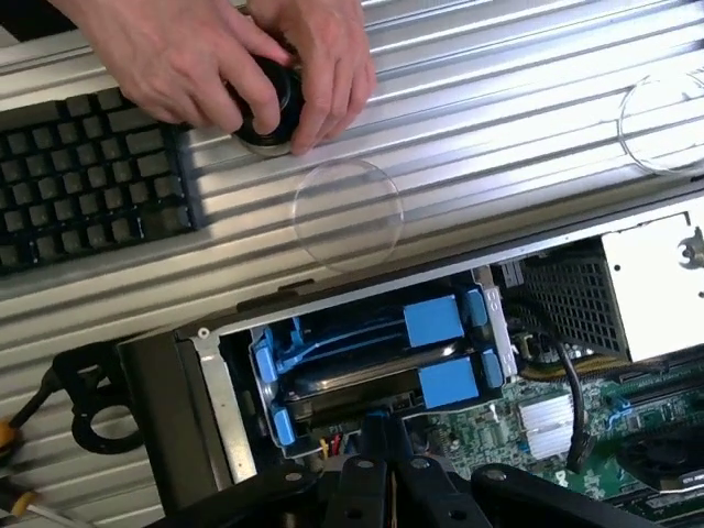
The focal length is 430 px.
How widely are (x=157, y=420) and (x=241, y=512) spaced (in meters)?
0.13

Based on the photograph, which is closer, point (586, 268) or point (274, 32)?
point (586, 268)

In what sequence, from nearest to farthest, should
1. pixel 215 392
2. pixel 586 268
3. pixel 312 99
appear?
pixel 215 392
pixel 586 268
pixel 312 99

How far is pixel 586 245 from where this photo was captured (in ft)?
0.70

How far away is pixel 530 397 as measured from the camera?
0.35m

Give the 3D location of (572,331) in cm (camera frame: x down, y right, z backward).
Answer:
(3.7, 13.0, -25.2)

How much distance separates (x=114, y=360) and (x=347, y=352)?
0.667 feet

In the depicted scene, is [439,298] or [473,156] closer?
[439,298]

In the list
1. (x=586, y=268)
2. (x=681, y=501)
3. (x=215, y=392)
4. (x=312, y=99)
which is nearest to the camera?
(x=215, y=392)

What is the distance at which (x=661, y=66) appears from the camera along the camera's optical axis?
376 millimetres

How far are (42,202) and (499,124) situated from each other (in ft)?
1.24

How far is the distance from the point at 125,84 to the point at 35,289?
20.3cm

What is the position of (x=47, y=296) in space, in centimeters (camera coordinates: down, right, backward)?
(2.3, -25.5, -36.0)

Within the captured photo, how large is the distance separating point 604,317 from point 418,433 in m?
0.18

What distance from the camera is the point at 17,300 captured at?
1.177 feet

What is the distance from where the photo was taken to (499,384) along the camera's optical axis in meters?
0.20

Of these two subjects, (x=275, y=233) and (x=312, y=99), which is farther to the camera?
(x=275, y=233)

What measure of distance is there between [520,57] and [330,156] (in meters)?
0.19

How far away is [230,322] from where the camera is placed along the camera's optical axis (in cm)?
19.3

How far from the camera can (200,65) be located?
10.06 inches

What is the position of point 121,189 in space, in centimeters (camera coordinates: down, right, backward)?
(-6.1, -17.5, -32.7)

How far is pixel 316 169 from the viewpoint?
368 mm

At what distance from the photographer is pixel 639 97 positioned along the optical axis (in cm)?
37.7
